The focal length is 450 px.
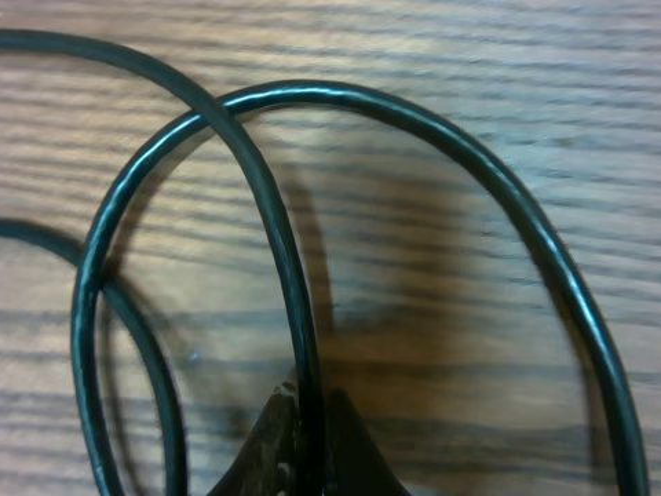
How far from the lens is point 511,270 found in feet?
0.301

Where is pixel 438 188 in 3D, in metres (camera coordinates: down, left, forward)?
(-0.013, -0.023, 0.094)

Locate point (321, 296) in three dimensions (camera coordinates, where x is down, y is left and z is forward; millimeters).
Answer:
(11, 2, 99)

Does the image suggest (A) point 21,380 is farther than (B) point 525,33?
Yes

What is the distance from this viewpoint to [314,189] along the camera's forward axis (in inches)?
3.87

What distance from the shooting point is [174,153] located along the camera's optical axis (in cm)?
10.4

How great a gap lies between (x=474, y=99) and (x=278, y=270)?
0.054 meters

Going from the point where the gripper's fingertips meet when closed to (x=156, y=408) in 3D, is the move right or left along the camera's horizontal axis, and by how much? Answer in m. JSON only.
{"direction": "left", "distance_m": 0.040}

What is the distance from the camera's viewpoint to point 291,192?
0.099 m

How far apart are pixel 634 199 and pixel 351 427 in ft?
0.229

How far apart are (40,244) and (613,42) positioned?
0.135m

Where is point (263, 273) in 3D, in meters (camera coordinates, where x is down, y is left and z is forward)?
(0.006, 0.015, 0.101)

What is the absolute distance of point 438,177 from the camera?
94 mm

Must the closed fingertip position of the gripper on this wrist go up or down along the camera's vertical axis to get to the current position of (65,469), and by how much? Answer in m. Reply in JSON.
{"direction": "down", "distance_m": 0.022}

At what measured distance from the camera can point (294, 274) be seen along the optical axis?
9.4cm

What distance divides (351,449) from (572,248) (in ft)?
0.194

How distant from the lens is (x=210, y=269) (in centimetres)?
10.3

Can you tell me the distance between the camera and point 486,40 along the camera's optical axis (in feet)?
0.300

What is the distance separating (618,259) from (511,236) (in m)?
0.021

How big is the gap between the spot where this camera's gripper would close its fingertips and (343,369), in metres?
0.010

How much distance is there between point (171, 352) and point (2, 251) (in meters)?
0.053

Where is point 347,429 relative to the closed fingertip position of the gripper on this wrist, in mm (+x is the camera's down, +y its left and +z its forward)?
(-5, -5, -22)

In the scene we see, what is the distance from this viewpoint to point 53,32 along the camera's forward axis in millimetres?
108

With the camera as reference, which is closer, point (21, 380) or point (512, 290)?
point (512, 290)
